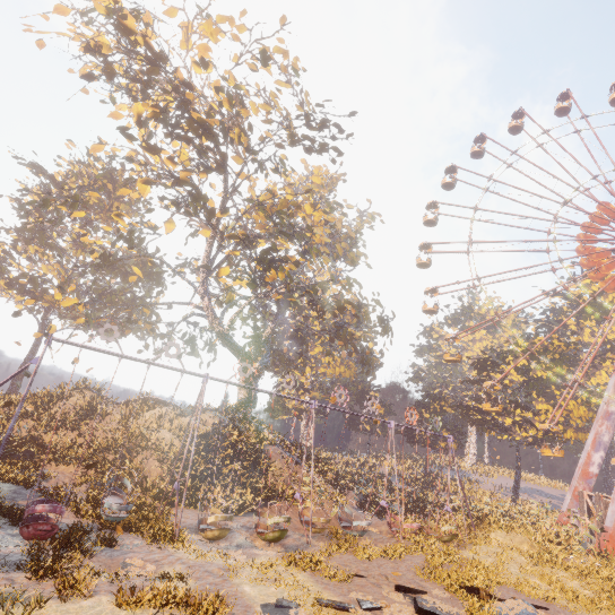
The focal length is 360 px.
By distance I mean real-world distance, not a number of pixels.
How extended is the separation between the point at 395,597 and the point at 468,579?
15.1ft

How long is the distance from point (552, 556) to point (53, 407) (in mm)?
32437

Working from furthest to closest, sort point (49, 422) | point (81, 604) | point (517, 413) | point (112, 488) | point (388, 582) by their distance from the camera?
point (517, 413) > point (49, 422) > point (112, 488) > point (388, 582) > point (81, 604)

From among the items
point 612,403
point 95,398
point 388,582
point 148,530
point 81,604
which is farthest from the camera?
point 612,403

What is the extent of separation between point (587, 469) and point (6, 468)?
42542mm

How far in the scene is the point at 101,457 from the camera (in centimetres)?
2027

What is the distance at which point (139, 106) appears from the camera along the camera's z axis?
21590 mm

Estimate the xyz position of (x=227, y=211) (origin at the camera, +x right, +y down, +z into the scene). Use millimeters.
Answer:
(-6204, -7406, 28168)

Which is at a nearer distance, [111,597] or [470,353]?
[111,597]

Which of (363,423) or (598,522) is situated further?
(363,423)

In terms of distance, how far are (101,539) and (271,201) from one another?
73.0 ft

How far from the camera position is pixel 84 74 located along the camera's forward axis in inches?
742

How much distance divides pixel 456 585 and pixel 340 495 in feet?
44.4

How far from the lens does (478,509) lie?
32.9 m

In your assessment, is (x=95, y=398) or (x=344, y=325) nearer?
(x=95, y=398)

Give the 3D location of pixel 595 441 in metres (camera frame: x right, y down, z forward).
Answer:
(26.22, 12.22, 32.74)

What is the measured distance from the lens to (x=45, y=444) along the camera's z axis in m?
21.8

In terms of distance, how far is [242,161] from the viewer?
2435 cm

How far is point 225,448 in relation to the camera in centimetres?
2260

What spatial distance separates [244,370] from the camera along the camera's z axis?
3267cm

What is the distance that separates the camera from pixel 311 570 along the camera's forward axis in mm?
12592

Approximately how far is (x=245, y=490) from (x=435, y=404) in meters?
36.0

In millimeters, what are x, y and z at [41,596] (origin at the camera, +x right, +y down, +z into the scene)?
(-5669, 6145, 7668)
